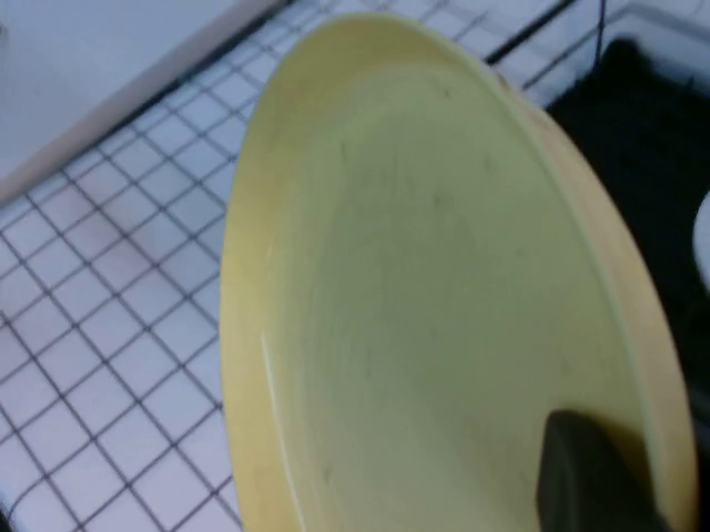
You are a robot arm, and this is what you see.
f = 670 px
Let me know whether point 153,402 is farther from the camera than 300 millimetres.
Yes.
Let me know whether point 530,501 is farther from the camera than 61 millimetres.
Yes.
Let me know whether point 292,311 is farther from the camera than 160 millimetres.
Yes.
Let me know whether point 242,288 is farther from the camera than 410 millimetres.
No.
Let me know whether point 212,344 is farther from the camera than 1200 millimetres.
No.
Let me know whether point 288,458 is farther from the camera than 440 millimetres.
No.
